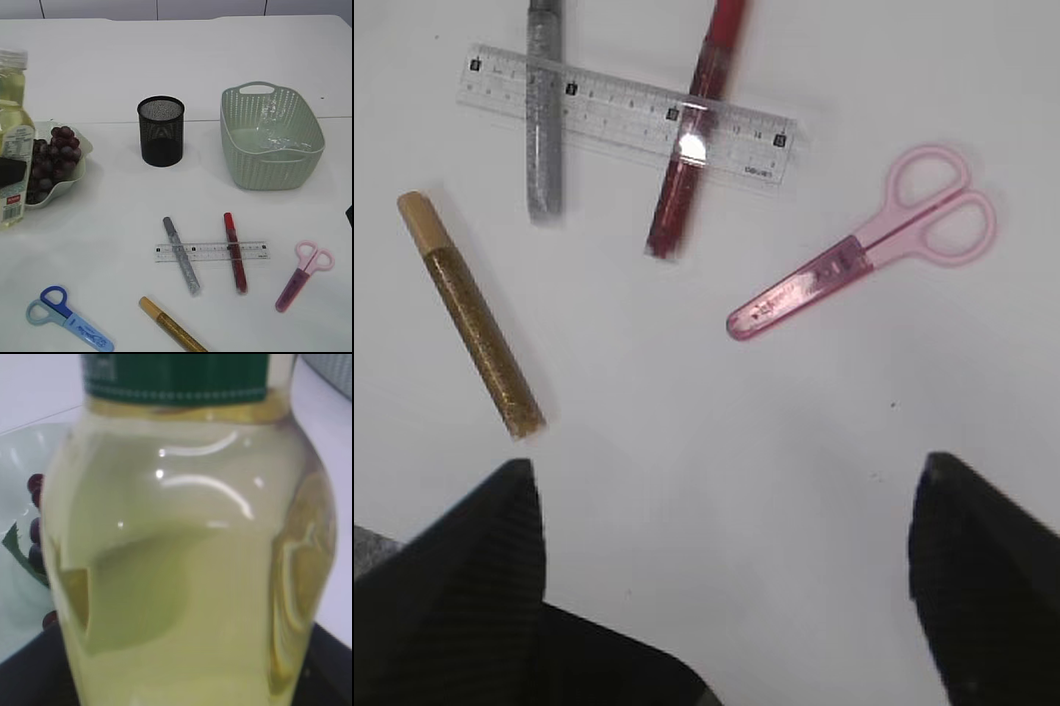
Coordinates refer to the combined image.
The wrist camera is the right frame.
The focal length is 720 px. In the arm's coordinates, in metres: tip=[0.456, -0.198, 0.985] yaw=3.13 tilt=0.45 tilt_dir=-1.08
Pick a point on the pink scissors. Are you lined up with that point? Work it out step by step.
Pink scissors: pixel (866, 265)
Going straight down, the gripper lands at: (816, 369)
Error right in the image ≈ 0.021 m
Error up in the image ≈ 0.045 m
Image right, in the arm's axes = (cos(yaw), sin(yaw)) = (cos(3.13), sin(3.13)) = (-1.000, 0.012)
Image up, in the arm's axes = (-sin(yaw), cos(yaw)) = (-0.012, -1.000)
Move = error right × image right + error up × image up = 0.021 × (-1.000, 0.012) + 0.045 × (-0.012, -1.000) = (-0.022, -0.045) m
Goal = tip + move = (0.456, -0.198) + (-0.022, -0.045) = (0.434, -0.243) m
Distance to move = √((-0.022)² + (-0.045)²) = 0.050 m
Lined up (within 0.02 m)? 0.050 ≥ 0.02, so no
